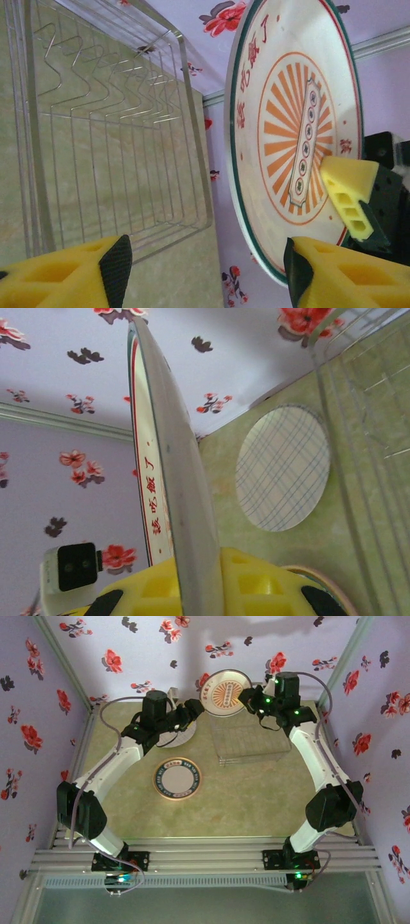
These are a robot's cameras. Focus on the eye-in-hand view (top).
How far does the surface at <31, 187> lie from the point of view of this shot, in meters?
~0.326 m.

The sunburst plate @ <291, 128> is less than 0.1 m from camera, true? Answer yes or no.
No.

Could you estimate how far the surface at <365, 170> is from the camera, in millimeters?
~179 mm.

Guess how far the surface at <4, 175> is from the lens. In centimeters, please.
~30.4 cm.

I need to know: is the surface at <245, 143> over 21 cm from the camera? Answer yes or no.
No.

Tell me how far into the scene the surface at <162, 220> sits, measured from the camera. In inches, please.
~21.1 in.

